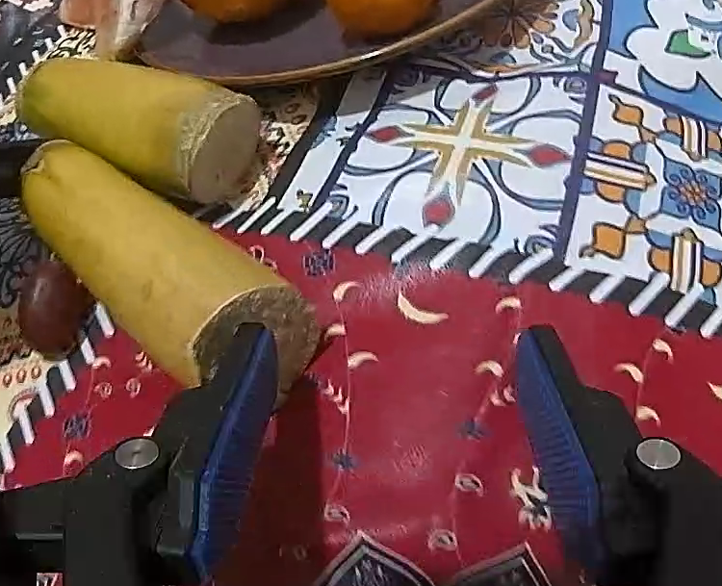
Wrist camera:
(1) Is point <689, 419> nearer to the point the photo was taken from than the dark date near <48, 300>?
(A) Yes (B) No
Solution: (A) Yes
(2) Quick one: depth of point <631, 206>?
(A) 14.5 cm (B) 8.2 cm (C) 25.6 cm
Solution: (A) 14.5 cm
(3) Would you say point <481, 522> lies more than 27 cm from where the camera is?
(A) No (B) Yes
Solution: (A) No
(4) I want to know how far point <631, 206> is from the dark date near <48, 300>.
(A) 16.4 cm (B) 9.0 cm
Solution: (A) 16.4 cm
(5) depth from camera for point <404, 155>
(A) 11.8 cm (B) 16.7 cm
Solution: (B) 16.7 cm
